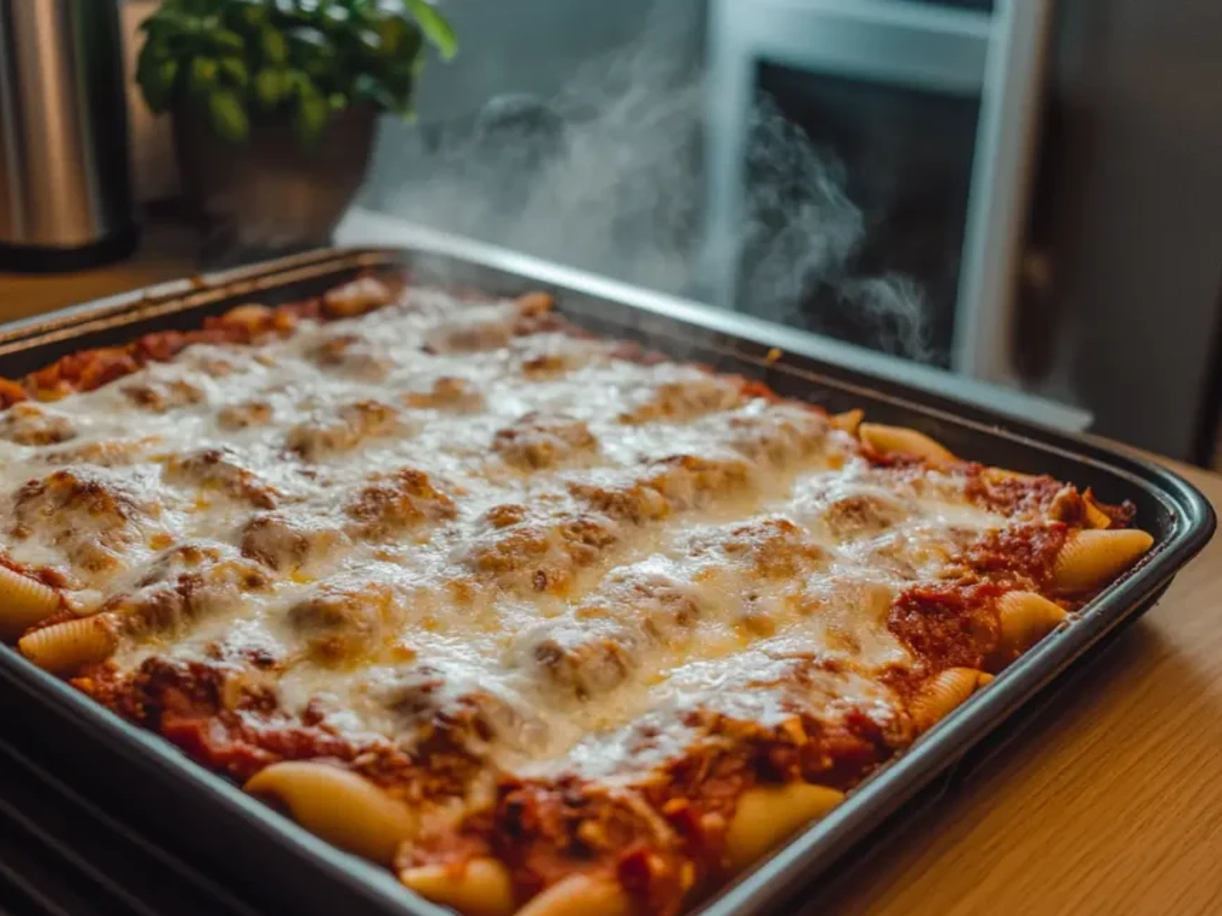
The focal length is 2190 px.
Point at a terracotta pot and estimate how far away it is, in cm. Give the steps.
Location: (273, 180)
Edge pixels: (186, 190), (366, 170)
Size in pixels = √((366 - 186)² + (190 - 170)²) = 181 px
Actual size ≈ 9.0 cm
Distance = focal length · actual size / size in pixels = 2190 · 9.0 / 181 = 108.9 cm
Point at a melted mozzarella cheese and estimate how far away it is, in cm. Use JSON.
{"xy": [473, 534], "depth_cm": 78.3}
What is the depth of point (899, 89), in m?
1.346
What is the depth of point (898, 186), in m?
1.358
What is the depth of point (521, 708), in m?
0.679
